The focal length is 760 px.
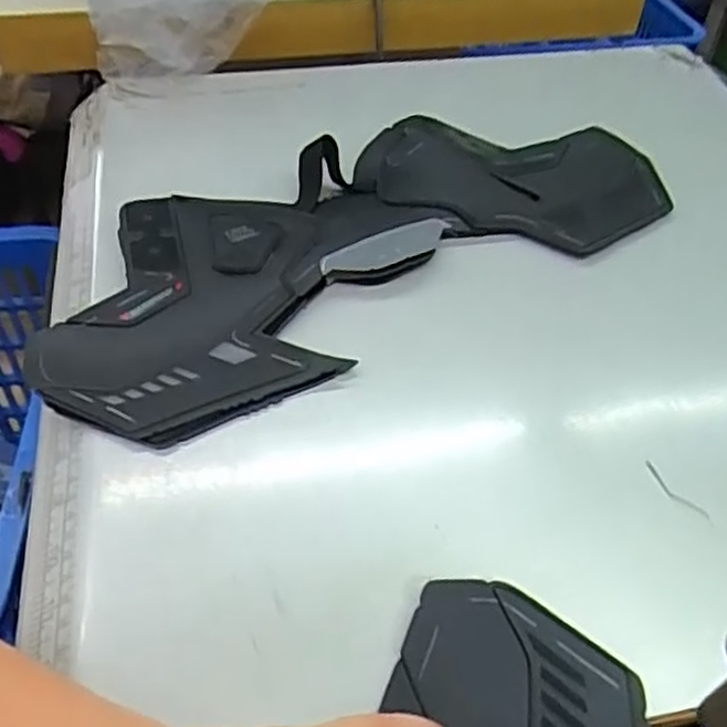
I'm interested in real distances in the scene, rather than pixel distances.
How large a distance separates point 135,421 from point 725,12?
5.997 feet

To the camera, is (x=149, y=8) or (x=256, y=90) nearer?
(x=149, y=8)

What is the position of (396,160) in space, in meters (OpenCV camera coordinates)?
(0.021, -0.133, 0.498)

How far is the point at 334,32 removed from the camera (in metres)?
0.661

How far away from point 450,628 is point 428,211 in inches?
10.14

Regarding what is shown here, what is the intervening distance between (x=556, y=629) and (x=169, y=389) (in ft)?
0.684

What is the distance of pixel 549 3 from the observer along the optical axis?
0.696m

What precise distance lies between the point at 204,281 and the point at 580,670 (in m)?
0.267

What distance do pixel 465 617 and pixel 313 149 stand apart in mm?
305

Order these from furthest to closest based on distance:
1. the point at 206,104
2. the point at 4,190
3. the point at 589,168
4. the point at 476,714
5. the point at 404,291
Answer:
the point at 4,190, the point at 206,104, the point at 589,168, the point at 404,291, the point at 476,714

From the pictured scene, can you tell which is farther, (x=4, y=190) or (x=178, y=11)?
(x=4, y=190)

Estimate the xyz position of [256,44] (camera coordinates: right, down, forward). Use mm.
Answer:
(-89, -267, 634)

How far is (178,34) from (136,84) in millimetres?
54

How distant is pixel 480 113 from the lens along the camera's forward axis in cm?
66.2

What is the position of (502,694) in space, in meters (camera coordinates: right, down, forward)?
(0.052, 0.123, 0.281)

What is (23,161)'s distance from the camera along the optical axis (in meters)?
1.044

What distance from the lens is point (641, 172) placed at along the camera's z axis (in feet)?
1.726

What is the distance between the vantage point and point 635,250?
0.473 meters

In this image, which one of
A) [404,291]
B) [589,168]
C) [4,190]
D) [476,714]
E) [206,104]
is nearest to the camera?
[476,714]

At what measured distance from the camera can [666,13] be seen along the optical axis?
3.526 ft

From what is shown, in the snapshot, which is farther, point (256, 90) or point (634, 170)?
point (256, 90)

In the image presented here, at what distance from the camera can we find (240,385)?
14.67 inches

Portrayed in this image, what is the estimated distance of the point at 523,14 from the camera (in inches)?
27.36
